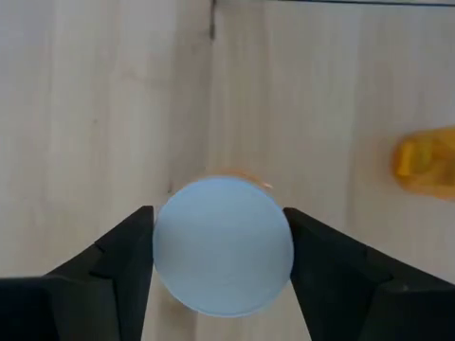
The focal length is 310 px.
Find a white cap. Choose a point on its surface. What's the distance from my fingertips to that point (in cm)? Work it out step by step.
Where the fingertips would meet: at (221, 227), depth: about 11.0 cm
White cap: at (223, 246), depth: about 9.4 cm
Ahead = object depth - fingertip depth = 9.4 - 11.0 = -1.6 cm
Right of the fingertips: about -0.1 cm
Down from the fingertips: about 0.3 cm
Straight-line distance = sqrt(ahead^2 + right^2 + down^2) = sqrt((-1.6)^2 + (-0.1)^2 + 0.3^2) = 1.6 cm
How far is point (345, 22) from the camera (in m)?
0.181
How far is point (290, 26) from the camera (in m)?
0.183
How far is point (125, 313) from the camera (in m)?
0.074
